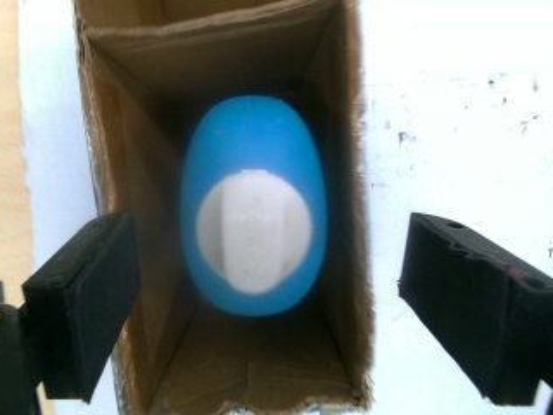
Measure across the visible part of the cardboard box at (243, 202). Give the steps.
Real size: about 9.6 cm
Endpoints: (103, 210), (364, 197)
Apparent size = sqrt((364 - 103)^2 + (210 - 197)^2) = 261 px
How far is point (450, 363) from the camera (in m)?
0.293
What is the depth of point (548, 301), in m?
0.063
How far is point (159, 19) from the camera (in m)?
0.259
